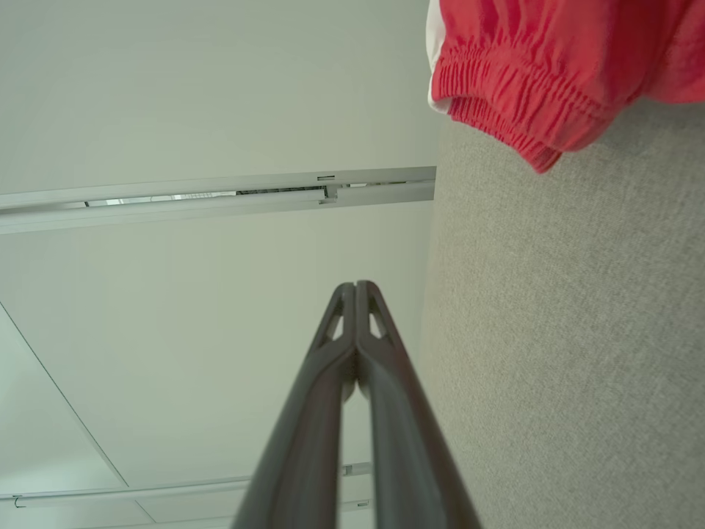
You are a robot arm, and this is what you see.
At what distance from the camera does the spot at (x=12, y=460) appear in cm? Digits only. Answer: 107.2
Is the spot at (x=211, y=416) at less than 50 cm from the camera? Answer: No.
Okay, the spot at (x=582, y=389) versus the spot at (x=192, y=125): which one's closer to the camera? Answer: spot at (x=582, y=389)
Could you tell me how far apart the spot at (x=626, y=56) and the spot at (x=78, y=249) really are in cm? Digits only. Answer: 92.4
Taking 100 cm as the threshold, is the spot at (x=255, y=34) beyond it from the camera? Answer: No.
